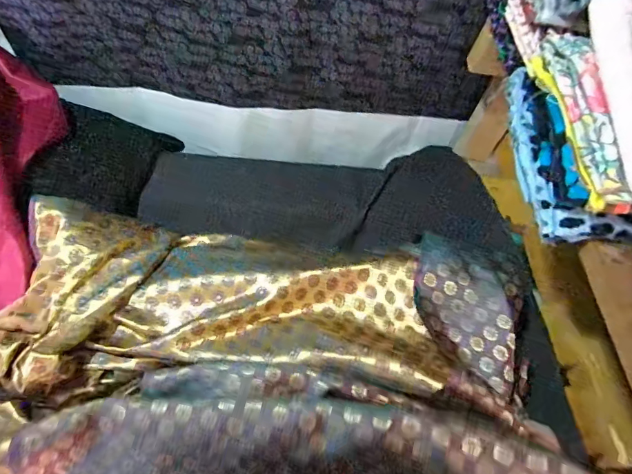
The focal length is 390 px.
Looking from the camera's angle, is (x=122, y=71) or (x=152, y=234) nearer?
(x=152, y=234)

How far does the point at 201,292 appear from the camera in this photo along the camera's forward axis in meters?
0.445

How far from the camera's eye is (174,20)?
2.187ft

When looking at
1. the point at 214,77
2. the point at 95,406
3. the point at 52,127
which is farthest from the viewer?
the point at 214,77

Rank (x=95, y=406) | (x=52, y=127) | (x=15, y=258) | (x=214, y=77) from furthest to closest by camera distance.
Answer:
(x=214, y=77)
(x=52, y=127)
(x=15, y=258)
(x=95, y=406)

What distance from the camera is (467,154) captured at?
807 millimetres

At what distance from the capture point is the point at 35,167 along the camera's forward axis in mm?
551

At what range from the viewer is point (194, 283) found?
445 mm

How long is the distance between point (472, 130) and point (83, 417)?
0.772 m

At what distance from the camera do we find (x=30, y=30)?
66.6cm

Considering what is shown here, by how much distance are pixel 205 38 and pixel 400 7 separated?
329 mm

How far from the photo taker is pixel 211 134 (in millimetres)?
867

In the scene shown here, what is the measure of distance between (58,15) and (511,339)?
847 millimetres

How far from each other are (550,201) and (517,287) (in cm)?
16.6

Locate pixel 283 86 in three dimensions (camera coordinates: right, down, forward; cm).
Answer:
(-6.5, -28.2, 75.6)

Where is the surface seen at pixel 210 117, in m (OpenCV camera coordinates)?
(-0.236, -0.260, 0.856)

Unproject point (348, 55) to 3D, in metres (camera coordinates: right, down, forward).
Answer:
(0.053, -0.324, 0.733)

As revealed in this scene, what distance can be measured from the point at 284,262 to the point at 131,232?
20.2 centimetres

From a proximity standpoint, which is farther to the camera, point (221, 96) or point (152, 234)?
point (221, 96)

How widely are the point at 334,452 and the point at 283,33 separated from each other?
0.635 meters

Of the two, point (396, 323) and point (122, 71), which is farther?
point (122, 71)

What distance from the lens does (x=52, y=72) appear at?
0.727 metres

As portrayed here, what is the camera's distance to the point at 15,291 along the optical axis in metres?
0.438
